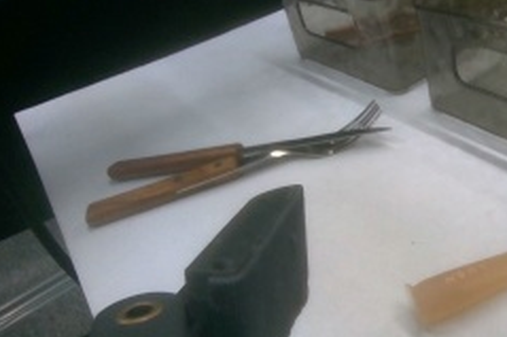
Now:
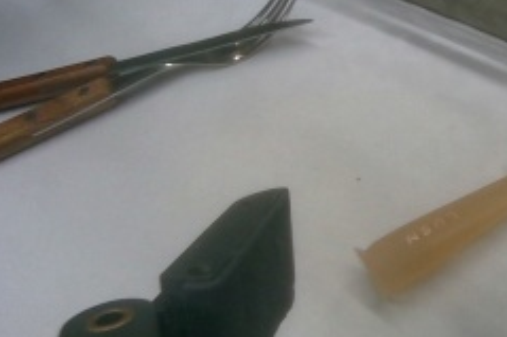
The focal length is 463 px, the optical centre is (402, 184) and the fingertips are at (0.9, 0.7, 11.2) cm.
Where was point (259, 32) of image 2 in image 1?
[350, 134]
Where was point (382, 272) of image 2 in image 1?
[424, 303]
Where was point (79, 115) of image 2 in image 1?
[211, 181]
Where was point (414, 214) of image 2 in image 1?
[453, 266]
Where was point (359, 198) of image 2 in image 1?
[412, 255]
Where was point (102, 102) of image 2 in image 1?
[228, 174]
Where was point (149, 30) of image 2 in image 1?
[268, 129]
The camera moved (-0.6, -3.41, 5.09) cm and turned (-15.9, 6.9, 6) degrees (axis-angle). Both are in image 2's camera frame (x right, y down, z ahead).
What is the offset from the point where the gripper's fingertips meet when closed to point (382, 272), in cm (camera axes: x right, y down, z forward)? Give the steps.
In image 1: (424, 303)
Lens distortion: small
Corrected for the turn = (424, 303) rotated by (15.9, -6.9, -6) degrees = (373, 172)
Shift in y = 172 - 272 = -100 px
Pixels from centre = 172 - 184 = -12 px
Depth = (focal length * move down - pixels from centre * move ahead) / shift = (463 * (-3.41) - (-12) * 5.09) / (-100) = (-1578.83 - (-61.08)) / (-100) = -1517.75 / (-100) = 15.2 cm
Right of the camera = (x - centre x) * depth / focal length = (382 - 402) * 15.2 / 463 = -0.7 cm
Down from the camera = (y - centre y) * depth / focal length = (272 - 184) * 15.2 / 463 = 2.9 cm
From the fingertips = (right, down, depth) - fingertips = (-0.7, 2.9, 15.2) - (0.9, 0.7, 11.2) = (-1.6, 2.2, 4.0) cm
Between the fingers? no
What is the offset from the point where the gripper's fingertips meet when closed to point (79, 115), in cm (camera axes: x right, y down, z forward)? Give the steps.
In image 1: (211, 181)
Lens distortion: small
Corrected for the turn = (211, 181) rotated by (15.9, -6.9, -6) degrees = (127, 70)
Shift in x = 127 - 79 = 48 px
Pixels from centre = 127 - 402 = -275 px
Depth = (focal length * move right - pixels from centre * move ahead) / shift = (463 * (-0.6) - (-275) * 5.09) / 48 = (-277.8 - (-1399.75)) / 48 = 1121.95 / 48 = 23.4 cm
Right of the camera = (x - centre x) * depth / focal length = (79 - 402) * 23.4 / 463 = -16.3 cm
Down from the camera = (y - centre y) * depth / focal length = (115 - 184) * 23.4 / 463 = -3.5 cm
From the fingertips = (right, down, depth) - fingertips = (-16.3, -3.5, 23.4) - (0.9, 0.7, 11.2) = (-17.2, -4.2, 12.2) cm
Between the fingers? no
